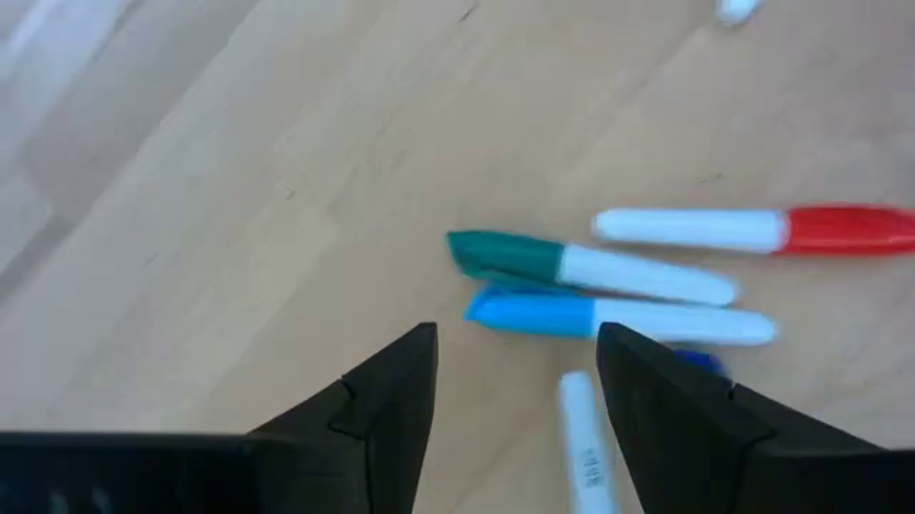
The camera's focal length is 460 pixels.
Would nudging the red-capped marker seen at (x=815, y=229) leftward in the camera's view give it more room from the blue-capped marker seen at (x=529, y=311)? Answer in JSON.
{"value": "no"}
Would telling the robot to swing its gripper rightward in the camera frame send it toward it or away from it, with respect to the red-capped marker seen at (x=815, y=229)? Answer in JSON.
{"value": "toward it"}
